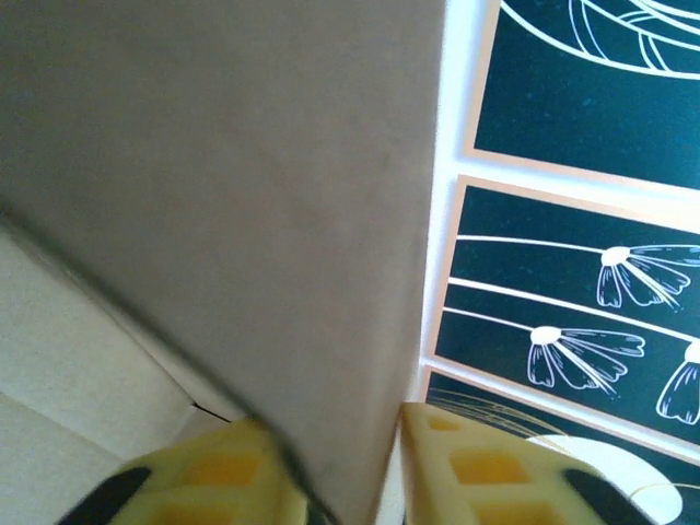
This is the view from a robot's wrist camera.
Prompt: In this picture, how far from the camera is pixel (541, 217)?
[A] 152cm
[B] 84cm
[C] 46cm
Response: [C]

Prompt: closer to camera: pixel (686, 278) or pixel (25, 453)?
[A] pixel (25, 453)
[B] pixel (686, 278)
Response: [A]

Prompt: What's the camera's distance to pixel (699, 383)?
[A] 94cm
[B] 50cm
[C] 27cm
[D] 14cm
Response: [B]

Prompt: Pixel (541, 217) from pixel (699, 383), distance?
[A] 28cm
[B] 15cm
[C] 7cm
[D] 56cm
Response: [A]

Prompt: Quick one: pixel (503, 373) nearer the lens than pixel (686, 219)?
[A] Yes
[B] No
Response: [B]

